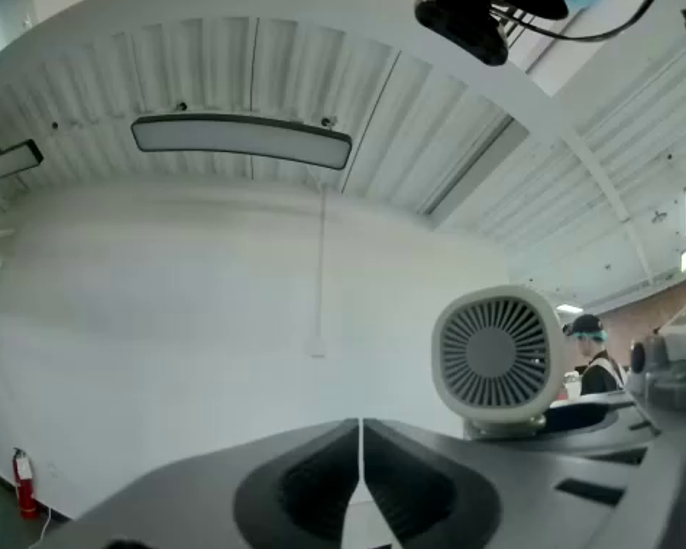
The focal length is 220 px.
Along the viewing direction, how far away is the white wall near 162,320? 1.08 m
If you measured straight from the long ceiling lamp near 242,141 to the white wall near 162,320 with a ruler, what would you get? 1.07 m
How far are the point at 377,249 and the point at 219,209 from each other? 1.21 m
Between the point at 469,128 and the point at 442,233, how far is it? 1.02 m
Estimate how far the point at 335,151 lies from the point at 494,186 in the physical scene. 1.49 m
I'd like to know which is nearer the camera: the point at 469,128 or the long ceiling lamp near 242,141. the long ceiling lamp near 242,141
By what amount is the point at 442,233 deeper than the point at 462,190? 0.36 m
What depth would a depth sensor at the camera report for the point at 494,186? 1.67 m
